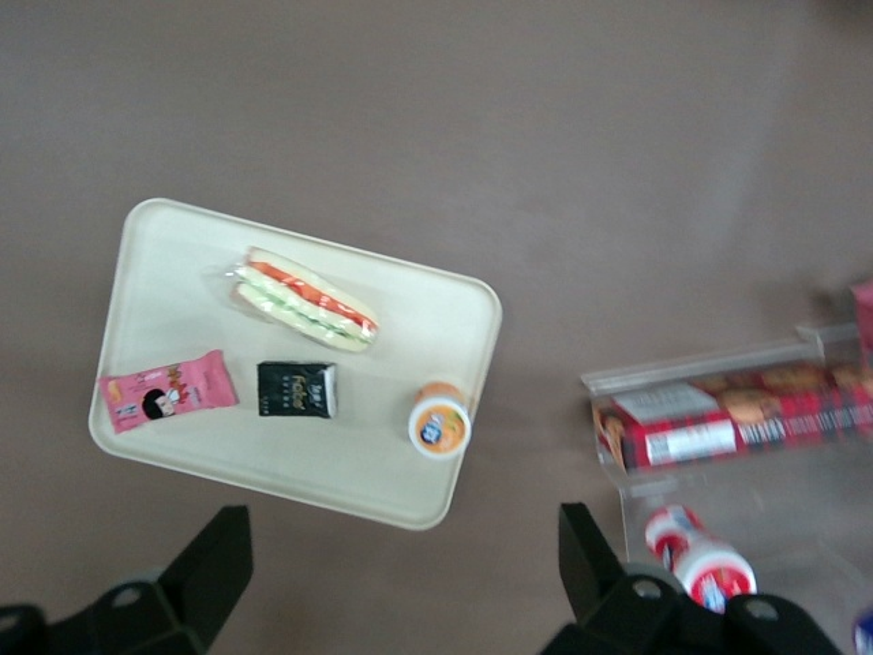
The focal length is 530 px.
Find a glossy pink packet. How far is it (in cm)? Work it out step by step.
Pixel: (183, 388)
Edges: (107, 406), (228, 376)
Apparent span = sqrt((228 - 107)**2 + (406 - 376)**2) = 125 px
Physical span ~ 11.7 cm
Depth = focal length * physical span / apparent span = 530 * 11.7 / 125 = 49.6 cm
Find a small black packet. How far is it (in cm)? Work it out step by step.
Pixel: (292, 388)
Edges: (258, 388), (335, 391)
Apparent span = sqrt((335 - 258)**2 + (391 - 388)**2) = 77 px
Physical span ~ 7.4 cm
Depth = focal length * physical span / apparent span = 530 * 7.4 / 77 = 50.9 cm
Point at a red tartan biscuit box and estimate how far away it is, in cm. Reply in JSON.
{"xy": [793, 405], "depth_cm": 42.6}
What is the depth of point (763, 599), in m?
0.09
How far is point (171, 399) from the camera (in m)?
0.50
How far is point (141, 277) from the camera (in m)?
0.53
